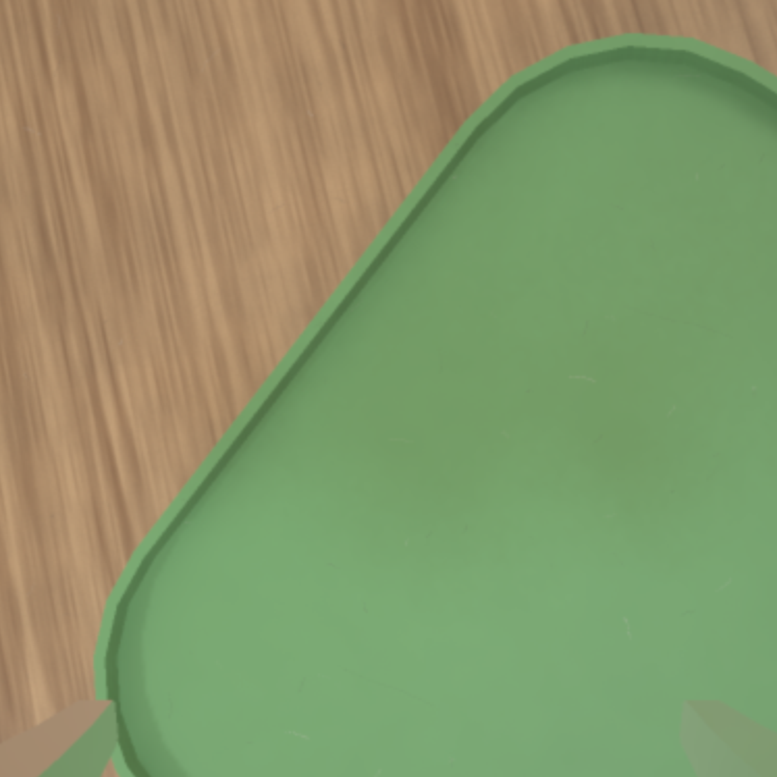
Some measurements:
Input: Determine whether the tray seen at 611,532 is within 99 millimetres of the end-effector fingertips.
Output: No.
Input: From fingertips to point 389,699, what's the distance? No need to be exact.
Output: Approximately 135 millimetres.
